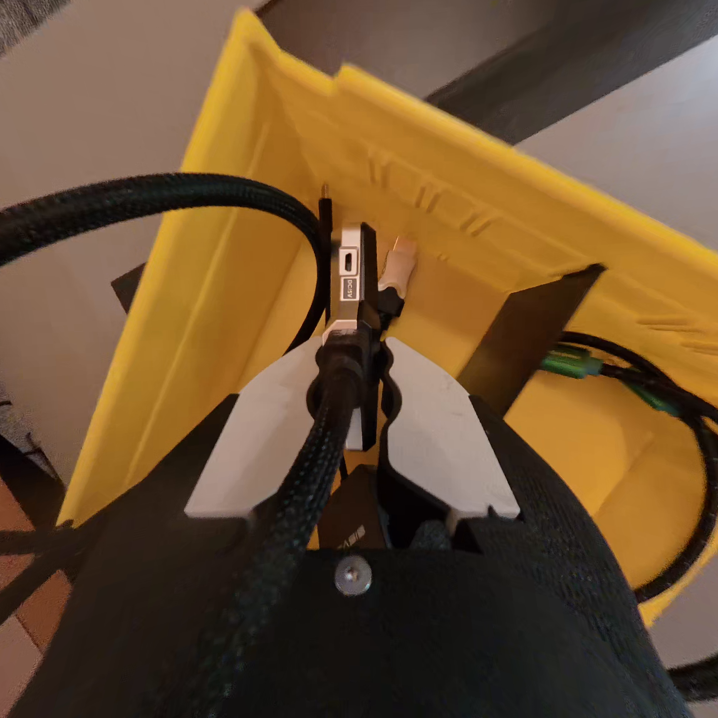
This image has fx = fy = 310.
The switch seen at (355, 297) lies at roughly 11.9 cm from the camera.
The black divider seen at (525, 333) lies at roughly 14.5 cm from the camera.
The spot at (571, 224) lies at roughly 10.5 cm from the camera.
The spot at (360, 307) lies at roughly 11.7 cm from the camera.
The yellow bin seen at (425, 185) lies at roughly 12.5 cm from the camera.
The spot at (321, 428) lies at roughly 7.2 cm from the camera.
